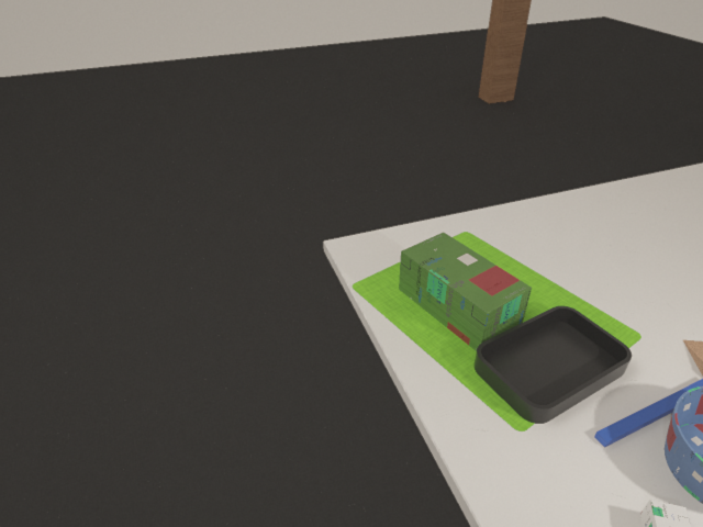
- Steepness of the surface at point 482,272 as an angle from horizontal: 0 deg
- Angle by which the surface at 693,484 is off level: 80 deg
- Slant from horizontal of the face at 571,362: 0 deg
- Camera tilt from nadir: 53 deg
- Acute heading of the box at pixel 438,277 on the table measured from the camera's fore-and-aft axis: 35 deg
